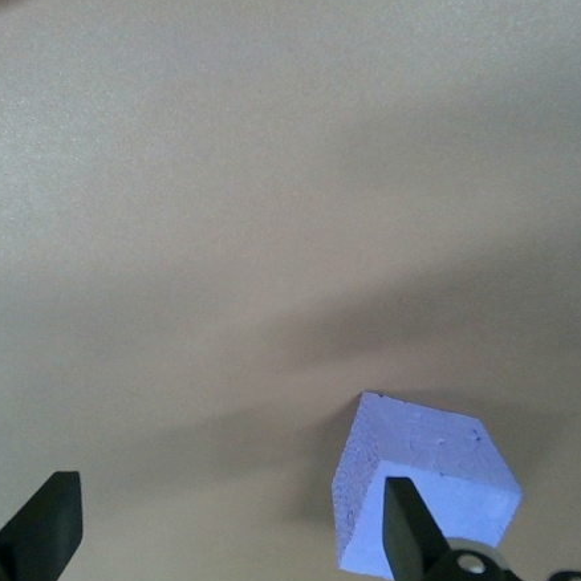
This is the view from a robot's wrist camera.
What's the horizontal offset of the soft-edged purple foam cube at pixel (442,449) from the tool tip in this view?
88 mm right
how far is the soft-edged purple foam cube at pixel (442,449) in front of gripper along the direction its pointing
62 mm
